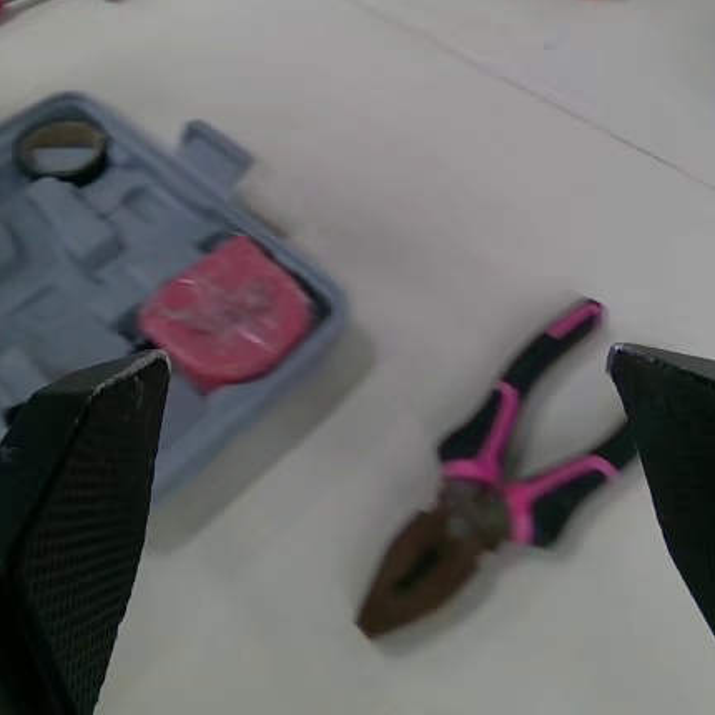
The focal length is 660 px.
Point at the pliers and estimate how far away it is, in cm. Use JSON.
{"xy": [484, 511], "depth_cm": 21.3}
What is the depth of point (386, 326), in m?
0.27
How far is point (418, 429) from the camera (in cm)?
24.2
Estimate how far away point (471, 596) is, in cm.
21.0
